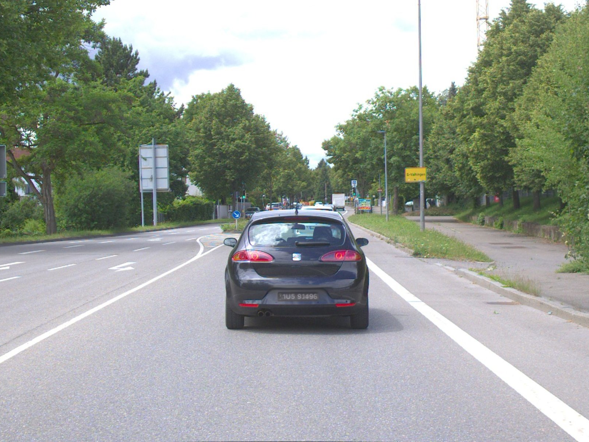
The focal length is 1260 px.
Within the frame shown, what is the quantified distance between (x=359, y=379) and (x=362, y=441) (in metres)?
3.07

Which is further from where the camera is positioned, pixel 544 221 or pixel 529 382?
pixel 544 221

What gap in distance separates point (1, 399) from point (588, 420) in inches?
177

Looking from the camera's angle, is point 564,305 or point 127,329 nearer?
point 127,329

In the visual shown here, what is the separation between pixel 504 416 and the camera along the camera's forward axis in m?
9.13

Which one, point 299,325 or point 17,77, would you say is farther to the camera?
point 17,77

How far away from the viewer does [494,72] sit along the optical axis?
2578 inches

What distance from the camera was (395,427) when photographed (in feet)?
29.2

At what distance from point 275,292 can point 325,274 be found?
615 millimetres

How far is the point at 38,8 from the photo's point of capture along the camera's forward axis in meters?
42.7

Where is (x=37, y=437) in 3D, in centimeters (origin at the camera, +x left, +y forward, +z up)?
(170, 835, -143)

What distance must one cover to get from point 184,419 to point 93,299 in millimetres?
11792

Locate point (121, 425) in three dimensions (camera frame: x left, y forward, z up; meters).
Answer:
(1.22, 8.90, -1.43)

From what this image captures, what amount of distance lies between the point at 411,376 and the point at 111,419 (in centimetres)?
315

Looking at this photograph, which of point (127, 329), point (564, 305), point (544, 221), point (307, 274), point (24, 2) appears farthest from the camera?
point (544, 221)

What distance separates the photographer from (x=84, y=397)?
10095 millimetres

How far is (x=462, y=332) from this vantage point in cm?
1529

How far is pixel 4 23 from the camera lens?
141 ft

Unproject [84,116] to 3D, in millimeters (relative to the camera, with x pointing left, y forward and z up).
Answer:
(10176, 61016, 5014)

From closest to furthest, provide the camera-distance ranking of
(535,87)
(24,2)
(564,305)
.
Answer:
(564,305)
(24,2)
(535,87)

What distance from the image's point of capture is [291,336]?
14947 mm

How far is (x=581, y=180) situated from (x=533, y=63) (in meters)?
37.9

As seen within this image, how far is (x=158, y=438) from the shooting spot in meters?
8.37
